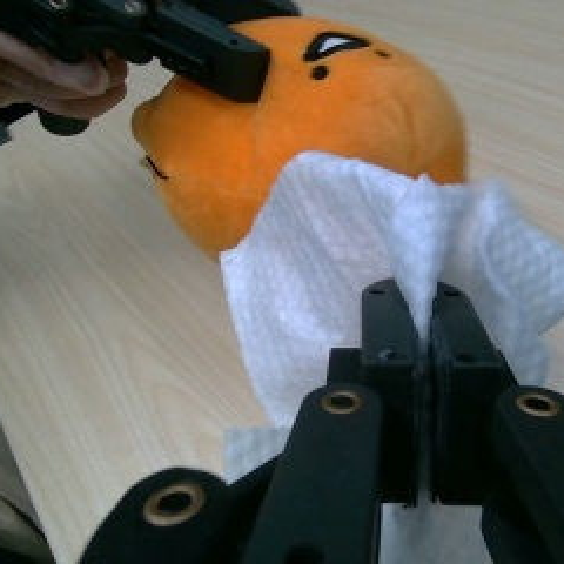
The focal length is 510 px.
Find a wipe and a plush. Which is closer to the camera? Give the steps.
Wipe: pixel (332, 259), depth ≈ 12.1 cm
Plush: pixel (344, 106), depth ≈ 16.4 cm
Depths: 12.1 < 16.4
Closer: wipe
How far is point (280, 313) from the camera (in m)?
0.120
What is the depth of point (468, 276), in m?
0.109
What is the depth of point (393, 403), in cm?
7.5
